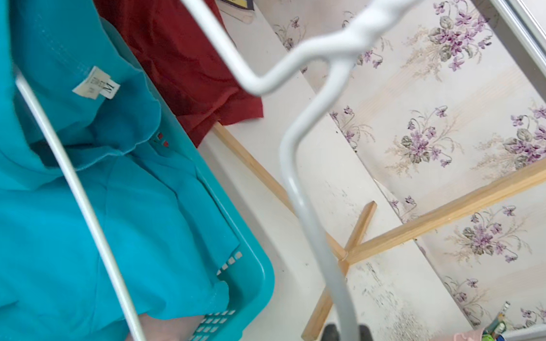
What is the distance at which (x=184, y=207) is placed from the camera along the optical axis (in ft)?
1.108

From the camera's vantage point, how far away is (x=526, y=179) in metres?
0.295

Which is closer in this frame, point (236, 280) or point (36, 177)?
point (36, 177)

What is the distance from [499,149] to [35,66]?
2.043 ft

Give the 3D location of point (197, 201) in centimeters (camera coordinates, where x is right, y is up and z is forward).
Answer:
(-6.9, -2.7, 34.5)

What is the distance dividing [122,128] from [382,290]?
46.5 cm

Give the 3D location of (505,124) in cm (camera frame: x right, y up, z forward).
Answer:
(40.9, 7.6, 50.3)

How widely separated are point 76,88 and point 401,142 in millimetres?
569

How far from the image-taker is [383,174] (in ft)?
2.292

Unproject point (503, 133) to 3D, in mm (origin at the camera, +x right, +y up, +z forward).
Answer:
(411, 61, 510)

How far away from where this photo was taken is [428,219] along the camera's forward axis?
0.397m

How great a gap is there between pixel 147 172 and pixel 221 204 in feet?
0.245

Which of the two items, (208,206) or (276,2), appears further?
(276,2)

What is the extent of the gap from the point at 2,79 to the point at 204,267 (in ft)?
0.570

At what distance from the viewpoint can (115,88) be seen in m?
0.254

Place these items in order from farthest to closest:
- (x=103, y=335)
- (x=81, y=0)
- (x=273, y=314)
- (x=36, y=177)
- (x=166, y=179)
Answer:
1. (x=273, y=314)
2. (x=166, y=179)
3. (x=103, y=335)
4. (x=36, y=177)
5. (x=81, y=0)

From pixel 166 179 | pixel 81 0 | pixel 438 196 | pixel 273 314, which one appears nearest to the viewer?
pixel 81 0

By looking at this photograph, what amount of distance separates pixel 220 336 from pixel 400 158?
501mm

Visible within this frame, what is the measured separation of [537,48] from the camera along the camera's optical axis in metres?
0.406

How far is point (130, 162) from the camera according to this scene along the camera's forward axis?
31.9 centimetres

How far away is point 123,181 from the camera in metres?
0.302

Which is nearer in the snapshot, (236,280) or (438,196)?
(236,280)

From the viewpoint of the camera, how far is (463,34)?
50.6cm
